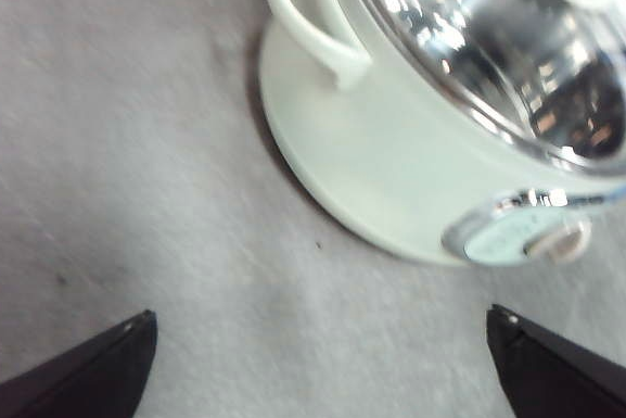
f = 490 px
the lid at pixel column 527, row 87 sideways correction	right 166 mm
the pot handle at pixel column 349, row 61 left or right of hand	right
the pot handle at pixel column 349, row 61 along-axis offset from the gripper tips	130 mm
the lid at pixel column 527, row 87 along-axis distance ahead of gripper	299 mm
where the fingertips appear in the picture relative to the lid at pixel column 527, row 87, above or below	below
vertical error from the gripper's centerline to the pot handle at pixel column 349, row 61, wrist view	up 62 mm
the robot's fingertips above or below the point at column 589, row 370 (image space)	above
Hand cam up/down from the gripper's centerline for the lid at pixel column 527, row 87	up
